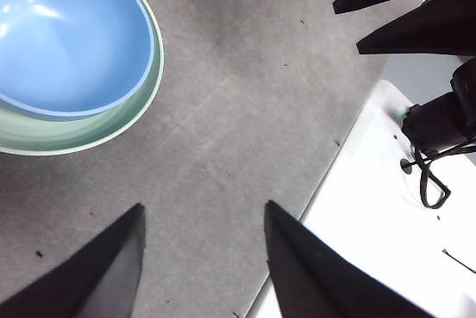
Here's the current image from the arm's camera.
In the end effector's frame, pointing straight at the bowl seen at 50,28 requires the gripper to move up.
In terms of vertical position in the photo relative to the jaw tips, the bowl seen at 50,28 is further up.
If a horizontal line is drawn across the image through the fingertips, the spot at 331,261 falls below it.
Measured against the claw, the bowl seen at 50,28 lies left.
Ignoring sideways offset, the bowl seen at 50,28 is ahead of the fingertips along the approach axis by 20 cm.
